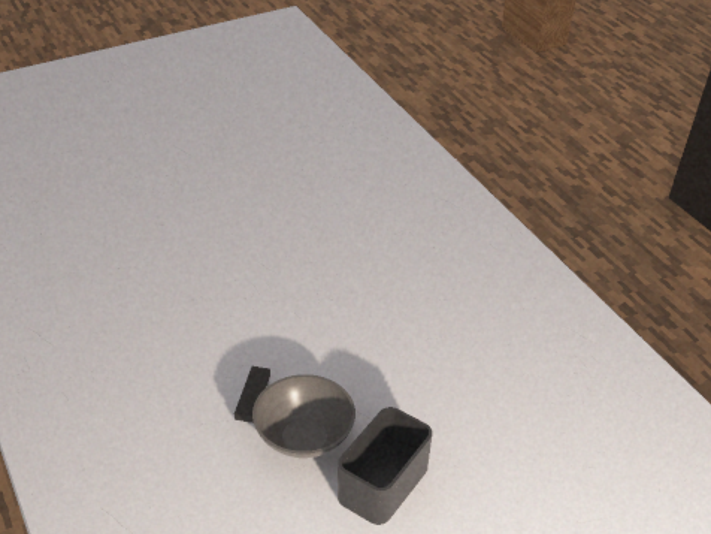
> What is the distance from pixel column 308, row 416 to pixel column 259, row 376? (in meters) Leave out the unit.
0.068
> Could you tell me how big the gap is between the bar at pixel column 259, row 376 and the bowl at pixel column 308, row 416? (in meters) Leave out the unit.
0.015
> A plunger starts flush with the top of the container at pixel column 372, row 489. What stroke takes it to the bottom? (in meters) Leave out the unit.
0.048
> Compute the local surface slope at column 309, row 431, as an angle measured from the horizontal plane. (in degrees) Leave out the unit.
0
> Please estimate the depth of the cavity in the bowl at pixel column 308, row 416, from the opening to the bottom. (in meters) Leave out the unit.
0.034
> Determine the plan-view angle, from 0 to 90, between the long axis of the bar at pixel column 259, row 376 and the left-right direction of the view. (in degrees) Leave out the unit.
79
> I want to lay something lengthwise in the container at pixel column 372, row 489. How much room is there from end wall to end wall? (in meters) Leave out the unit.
0.080
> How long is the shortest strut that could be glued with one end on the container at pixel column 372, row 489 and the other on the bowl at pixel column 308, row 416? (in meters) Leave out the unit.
0.015
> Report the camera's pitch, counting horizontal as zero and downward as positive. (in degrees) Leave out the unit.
41
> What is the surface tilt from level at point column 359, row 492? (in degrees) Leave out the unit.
90
